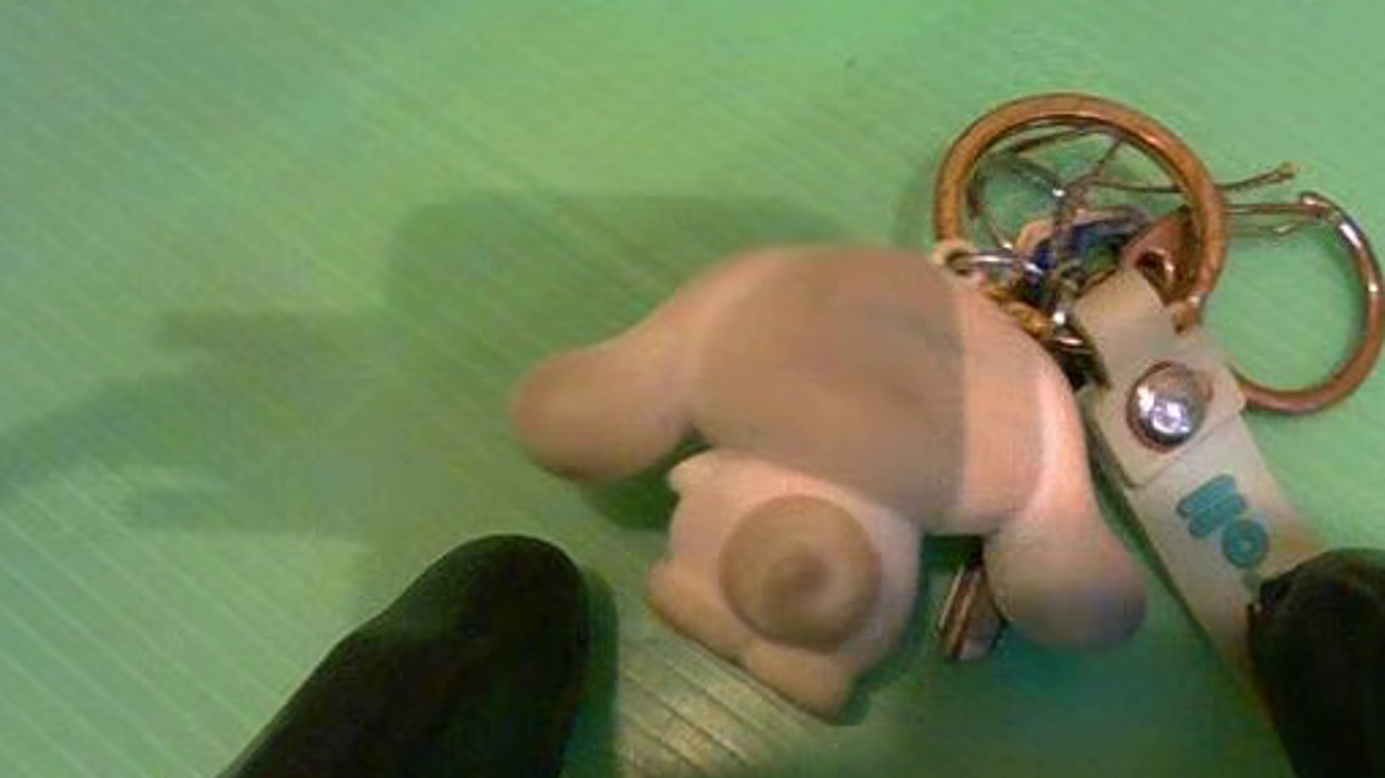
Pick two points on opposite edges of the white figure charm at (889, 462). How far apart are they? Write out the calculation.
Real span ≈ 3.7 cm
Edges: (671, 547), (1070, 393)
Span in the image = √((1070 - 671)² + (547 - 393)²) = 428 px
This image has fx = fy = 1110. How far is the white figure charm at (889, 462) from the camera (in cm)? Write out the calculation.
Depth = focal length · real span / span in the image = 1110 · 3.7 / 428 = 9.6 cm
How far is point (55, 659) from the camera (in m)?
0.11
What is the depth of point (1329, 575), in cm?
8.9
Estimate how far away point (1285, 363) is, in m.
0.12
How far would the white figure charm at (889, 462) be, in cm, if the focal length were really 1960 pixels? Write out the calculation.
Depth = focal length · real span / span in the image = 1960 · 3.7 / 428 = 16.9 cm
